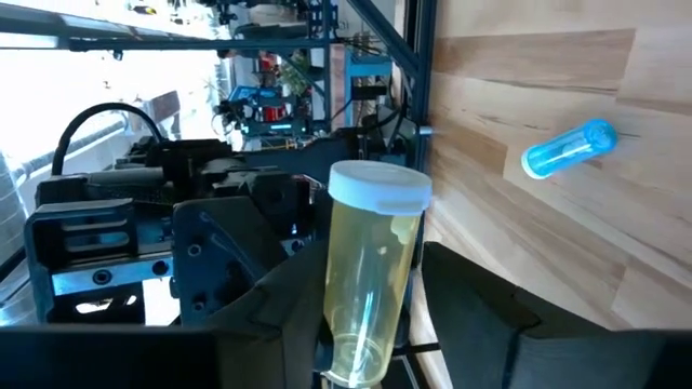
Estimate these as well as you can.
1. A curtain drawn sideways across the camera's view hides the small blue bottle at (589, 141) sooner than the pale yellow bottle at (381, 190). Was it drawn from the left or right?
right
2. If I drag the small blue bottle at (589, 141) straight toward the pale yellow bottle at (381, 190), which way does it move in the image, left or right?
left
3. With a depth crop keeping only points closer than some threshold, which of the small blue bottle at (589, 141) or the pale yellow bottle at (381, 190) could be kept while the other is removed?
the pale yellow bottle
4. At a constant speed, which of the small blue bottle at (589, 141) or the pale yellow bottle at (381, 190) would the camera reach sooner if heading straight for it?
the pale yellow bottle
